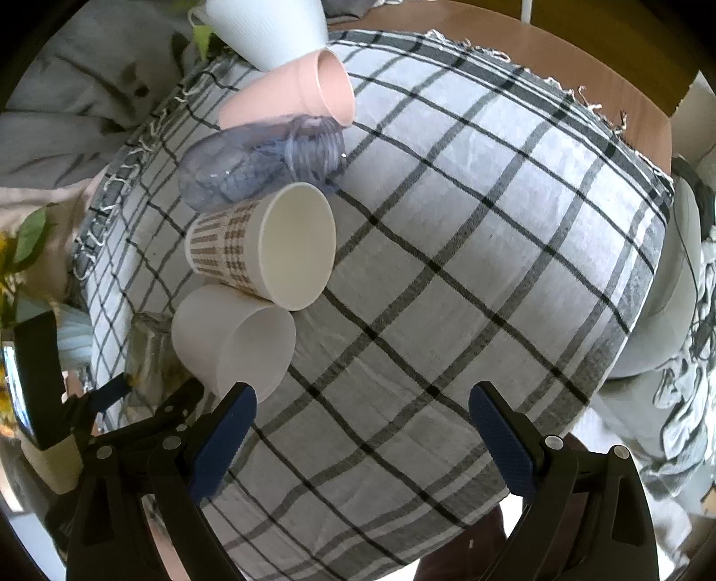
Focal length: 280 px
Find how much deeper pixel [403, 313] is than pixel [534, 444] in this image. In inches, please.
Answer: 4.1 in
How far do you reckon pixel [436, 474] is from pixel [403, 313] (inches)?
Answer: 4.2 in
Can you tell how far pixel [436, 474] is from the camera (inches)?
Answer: 5.8 in
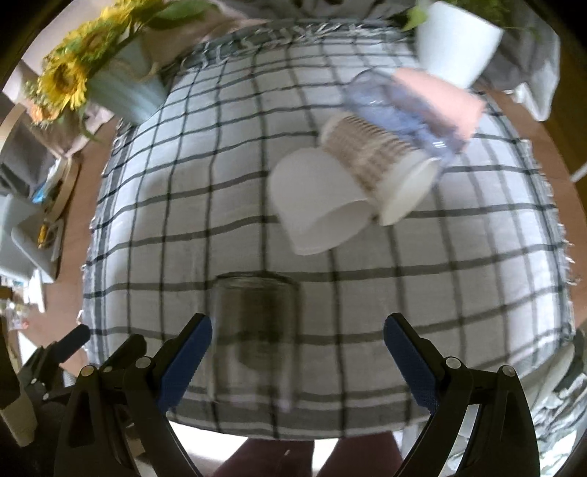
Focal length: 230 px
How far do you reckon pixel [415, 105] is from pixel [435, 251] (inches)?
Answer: 5.3 in
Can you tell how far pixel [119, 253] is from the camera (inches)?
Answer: 9.0 in
